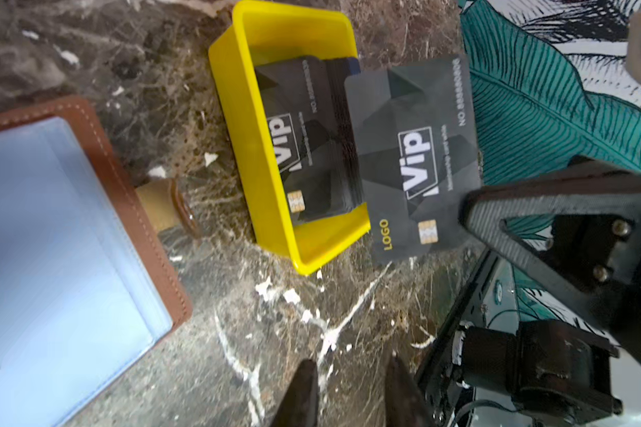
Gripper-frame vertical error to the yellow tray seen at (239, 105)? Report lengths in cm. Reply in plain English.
The gripper's vertical error to the yellow tray seen at (239, 105), expressed in its own frame, is 4.0 centimeters up.

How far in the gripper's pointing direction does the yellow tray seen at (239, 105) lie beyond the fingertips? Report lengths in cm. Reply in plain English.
Along where the gripper points, the separation between its tips and the yellow tray seen at (239, 105) is 11.0 centimeters.

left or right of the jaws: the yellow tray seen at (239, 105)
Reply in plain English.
Relative to my fingers, the yellow tray seen at (239, 105) is on my left.

